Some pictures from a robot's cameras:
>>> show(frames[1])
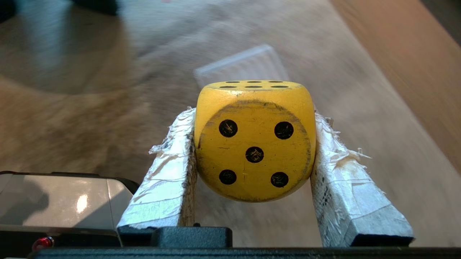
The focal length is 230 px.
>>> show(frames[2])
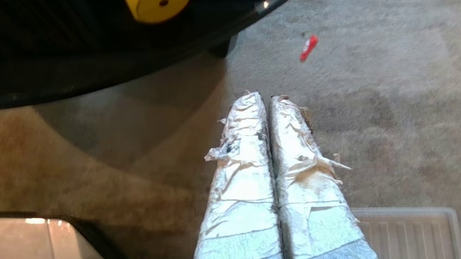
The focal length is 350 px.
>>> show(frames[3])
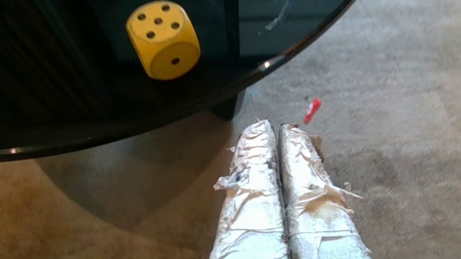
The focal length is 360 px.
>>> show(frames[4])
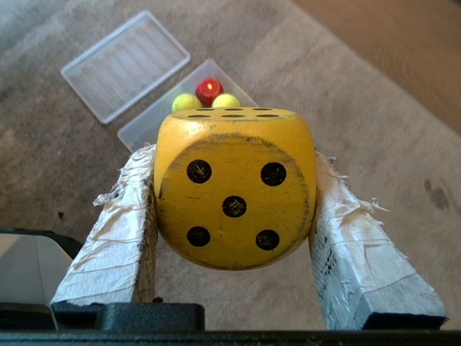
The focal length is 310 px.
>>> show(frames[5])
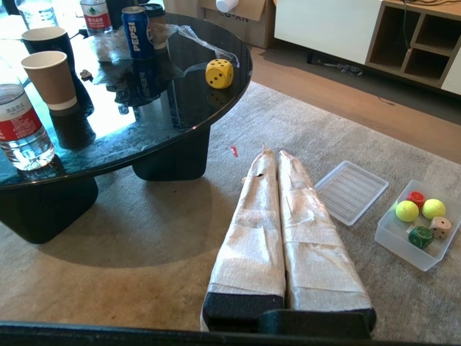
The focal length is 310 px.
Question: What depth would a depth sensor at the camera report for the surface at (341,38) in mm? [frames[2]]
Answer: 784 mm.

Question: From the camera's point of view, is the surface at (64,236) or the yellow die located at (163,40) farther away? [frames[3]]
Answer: I'd go with the surface at (64,236).

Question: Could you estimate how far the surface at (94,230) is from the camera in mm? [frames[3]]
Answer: Looks like 716 mm.

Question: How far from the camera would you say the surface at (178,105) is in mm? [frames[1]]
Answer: I'd say 746 mm.

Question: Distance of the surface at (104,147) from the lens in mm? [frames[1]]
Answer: The surface at (104,147) sits about 713 mm away.

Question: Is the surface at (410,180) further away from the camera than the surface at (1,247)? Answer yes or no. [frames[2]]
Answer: yes

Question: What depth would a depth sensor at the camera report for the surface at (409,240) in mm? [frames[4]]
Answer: That's 720 mm.

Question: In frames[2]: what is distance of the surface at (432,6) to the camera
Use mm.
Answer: It's roughly 803 mm from the lens.

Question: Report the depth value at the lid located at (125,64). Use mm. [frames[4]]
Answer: The depth is 744 mm.

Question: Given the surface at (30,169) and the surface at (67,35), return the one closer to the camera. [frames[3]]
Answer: That's the surface at (67,35).

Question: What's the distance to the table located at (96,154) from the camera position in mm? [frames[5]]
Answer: Close to 546 mm.

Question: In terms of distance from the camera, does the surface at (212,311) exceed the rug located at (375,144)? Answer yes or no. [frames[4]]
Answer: no

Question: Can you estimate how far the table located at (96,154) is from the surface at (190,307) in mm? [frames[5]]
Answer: I'd say 464 mm.

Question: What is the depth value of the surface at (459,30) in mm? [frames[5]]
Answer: Looks like 1321 mm.

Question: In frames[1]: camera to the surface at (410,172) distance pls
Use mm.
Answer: About 695 mm from the camera.

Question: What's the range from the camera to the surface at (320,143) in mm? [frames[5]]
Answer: 1283 mm, roughly.

